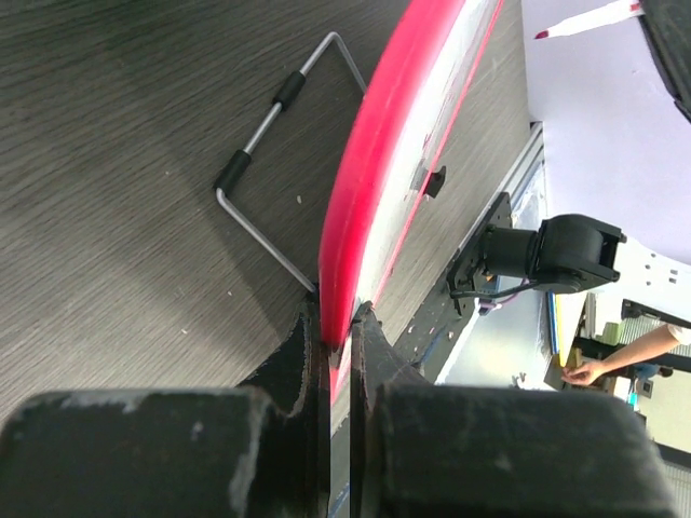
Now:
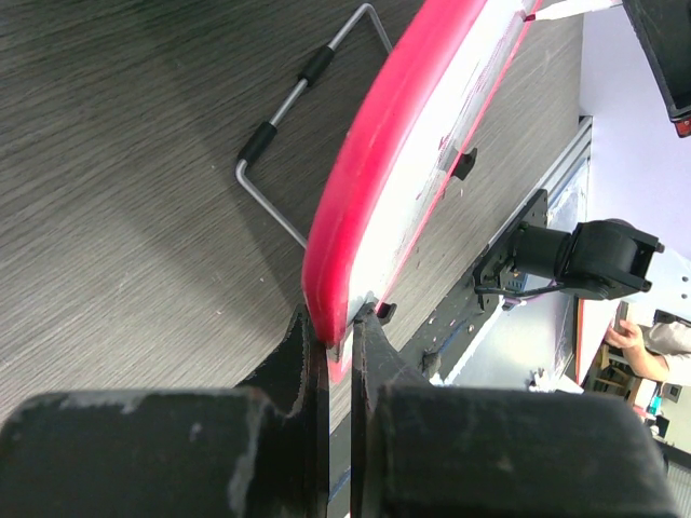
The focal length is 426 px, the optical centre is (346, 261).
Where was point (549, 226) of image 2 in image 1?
[514, 227]
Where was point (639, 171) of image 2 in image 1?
[591, 169]
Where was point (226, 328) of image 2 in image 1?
[194, 349]
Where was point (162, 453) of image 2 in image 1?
on the gripper
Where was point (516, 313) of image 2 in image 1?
[493, 317]
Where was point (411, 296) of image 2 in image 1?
[388, 304]
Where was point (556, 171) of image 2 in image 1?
[515, 174]
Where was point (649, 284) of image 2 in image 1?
[617, 274]
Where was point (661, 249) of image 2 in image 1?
[624, 240]
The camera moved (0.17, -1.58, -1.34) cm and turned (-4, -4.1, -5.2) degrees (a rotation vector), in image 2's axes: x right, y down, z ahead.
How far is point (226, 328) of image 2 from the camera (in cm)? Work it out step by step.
In image 1: (194, 349)
Lens distortion: small
With the camera's turn undone = (194, 349) rotated by (4, 4.1, 5.2) degrees = (223, 305)
Shift in y = 305 − 328 = -23 px
Pixels from centre = 305 − 261 = 44 px
Depth = (focal length × move down − pixels from centre × move ahead) ÷ shift = (426 × (-1.58) − 44 × (-1.34)) ÷ (-23) = (-673.08 − (-58.96)) ÷ (-23) = -614.12 ÷ (-23) = 26.7 cm
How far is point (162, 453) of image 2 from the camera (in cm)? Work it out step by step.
In image 1: it moves with the camera, so can't triangulate
Depth ≈ 3.1 cm
